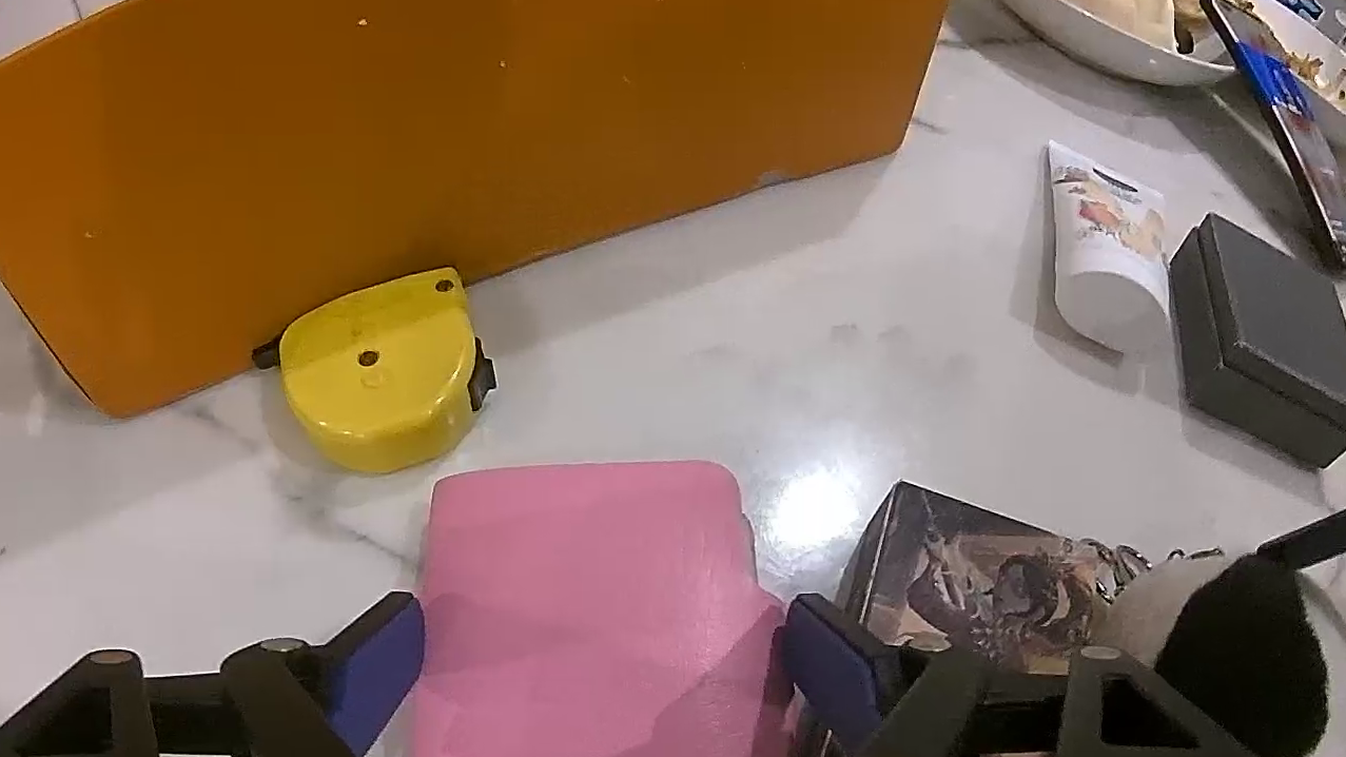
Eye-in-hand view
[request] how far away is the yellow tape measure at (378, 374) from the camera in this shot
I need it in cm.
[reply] 19.1 cm
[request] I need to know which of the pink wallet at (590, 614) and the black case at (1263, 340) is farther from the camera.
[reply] the black case
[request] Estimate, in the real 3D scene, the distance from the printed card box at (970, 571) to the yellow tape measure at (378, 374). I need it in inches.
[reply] 5.8 in
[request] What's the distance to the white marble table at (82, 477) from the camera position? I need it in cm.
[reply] 19.5 cm
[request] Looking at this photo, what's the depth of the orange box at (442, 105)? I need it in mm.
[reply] 176 mm
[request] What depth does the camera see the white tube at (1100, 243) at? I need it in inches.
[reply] 8.5 in
